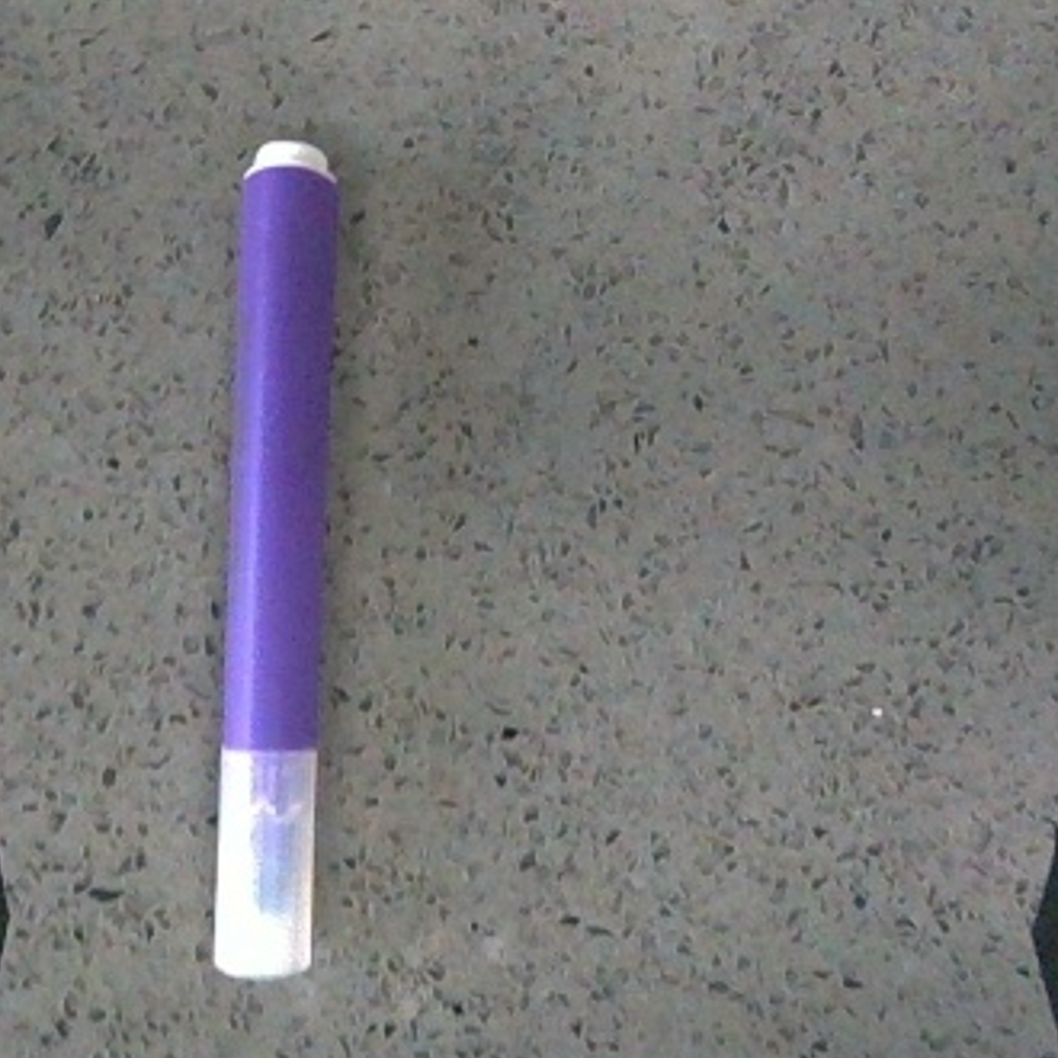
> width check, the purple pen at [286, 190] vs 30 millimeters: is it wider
No.
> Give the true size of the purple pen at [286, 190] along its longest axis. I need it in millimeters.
132 millimeters.
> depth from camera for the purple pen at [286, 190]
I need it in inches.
8.0 inches.
